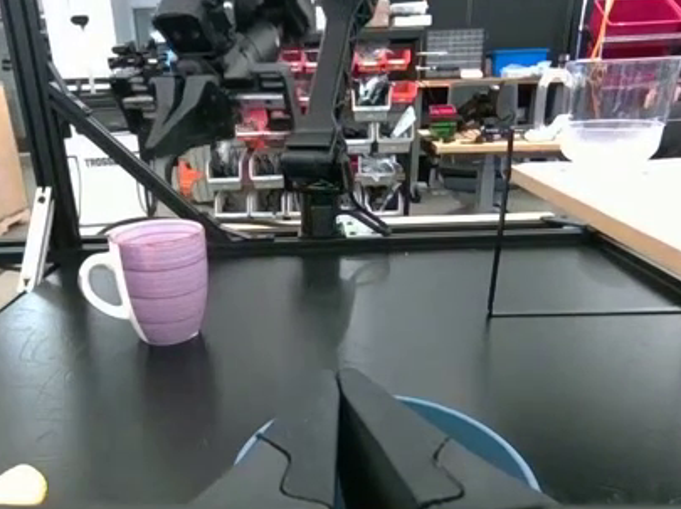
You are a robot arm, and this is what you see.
If this photo is mirrored horizontally, which side of the blue cup at pixel [476, 435] will the small handle at pixel [111, 311] be on, left or right?
Right
To slide the small handle at pixel [111, 311] away from the blue cup at pixel [476, 435], which way should I push it, left or right, from the camera's view?
Left
If someone slid the light purple mug at pixel [155, 256] farther out on the gripper's same side, would it move left or right as seen by the camera?
Left
Which of the small handle at pixel [111, 311] or the blue cup at pixel [476, 435] could a straight wire from the camera reach using the shorter length?
The blue cup
